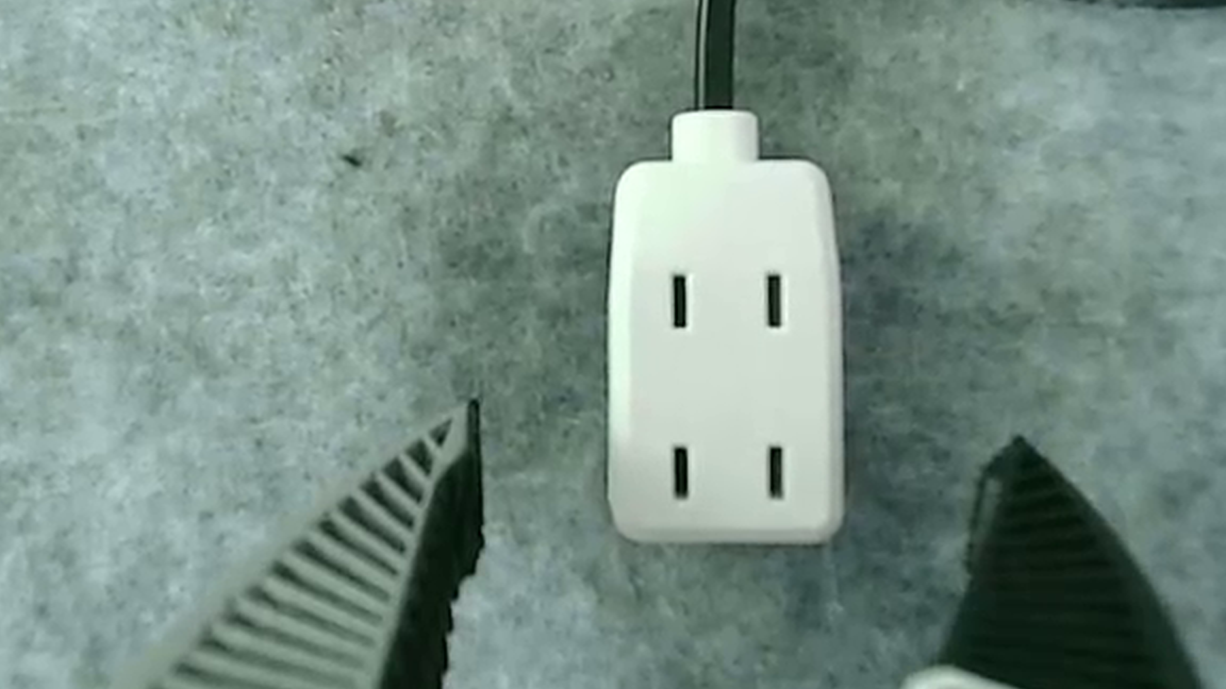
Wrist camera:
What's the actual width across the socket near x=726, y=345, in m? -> It measures about 0.027 metres.
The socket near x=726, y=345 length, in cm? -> It's about 5.2 centimetres long.
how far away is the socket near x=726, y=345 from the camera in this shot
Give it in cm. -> It's about 11.4 centimetres away.
